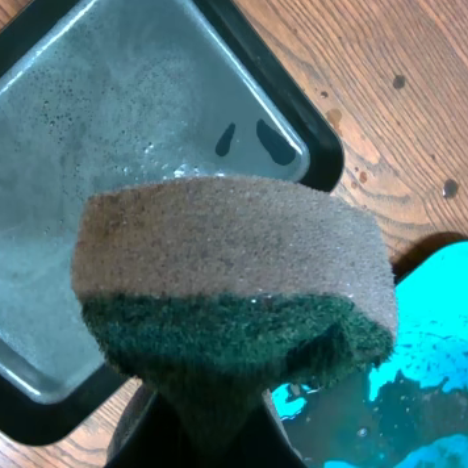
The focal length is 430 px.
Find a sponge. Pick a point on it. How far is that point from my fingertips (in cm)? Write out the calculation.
Where the fingertips would meet: pixel (200, 383), depth ≈ 9.5 cm
Sponge: pixel (234, 278), depth ≈ 6.1 cm
Ahead = object depth − fingertip depth = 6.1 − 9.5 = -3.4 cm
Right of the fingertips ≈ 0.5 cm
Down from the fingertips ≈ -2.7 cm
Distance = √(ahead² + right² + down²) = √((-3.4)² + 0.5² + (-2.7)²) = 4.4 cm
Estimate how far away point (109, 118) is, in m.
0.26
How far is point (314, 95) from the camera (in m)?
0.29
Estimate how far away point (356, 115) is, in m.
0.30
